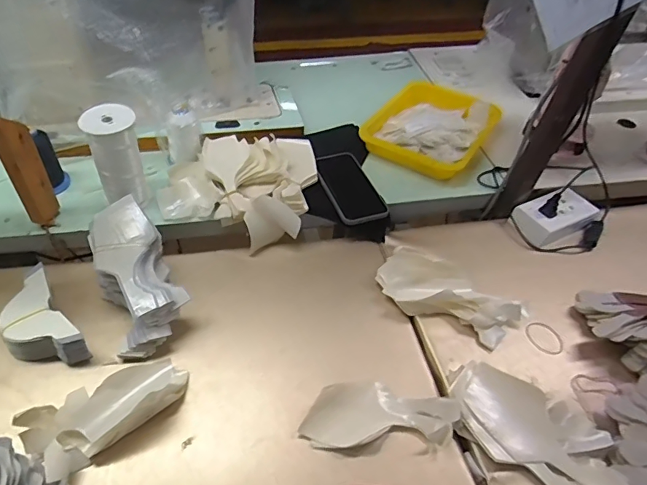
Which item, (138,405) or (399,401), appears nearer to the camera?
(138,405)

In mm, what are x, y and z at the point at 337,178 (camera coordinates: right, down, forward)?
(20, -108, 804)

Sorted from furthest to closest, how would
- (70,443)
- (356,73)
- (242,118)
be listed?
1. (356,73)
2. (242,118)
3. (70,443)

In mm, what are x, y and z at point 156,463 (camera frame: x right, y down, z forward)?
(-191, 254, 504)

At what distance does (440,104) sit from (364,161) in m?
0.24

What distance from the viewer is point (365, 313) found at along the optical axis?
67.7 centimetres

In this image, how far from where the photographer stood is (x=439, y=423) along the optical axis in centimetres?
56.1

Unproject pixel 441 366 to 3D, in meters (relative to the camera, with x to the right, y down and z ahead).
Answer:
(0.152, 0.164, 0.636)

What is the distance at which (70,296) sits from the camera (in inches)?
25.19

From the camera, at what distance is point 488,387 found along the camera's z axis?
1.939 ft

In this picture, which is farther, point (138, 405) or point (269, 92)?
point (269, 92)

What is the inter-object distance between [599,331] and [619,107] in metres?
0.59

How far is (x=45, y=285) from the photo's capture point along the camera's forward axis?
586 mm

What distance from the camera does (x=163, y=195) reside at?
741 millimetres

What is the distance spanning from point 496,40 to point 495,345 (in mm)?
820

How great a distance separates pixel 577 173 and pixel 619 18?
0.969ft

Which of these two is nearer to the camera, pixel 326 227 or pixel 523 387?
pixel 523 387

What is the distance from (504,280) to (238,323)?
41.1 centimetres

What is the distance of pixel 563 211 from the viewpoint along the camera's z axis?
2.660 feet

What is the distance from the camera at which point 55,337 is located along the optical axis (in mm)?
541

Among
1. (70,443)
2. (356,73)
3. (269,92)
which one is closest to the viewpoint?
(70,443)

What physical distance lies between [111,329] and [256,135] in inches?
16.45

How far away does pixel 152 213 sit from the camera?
731mm
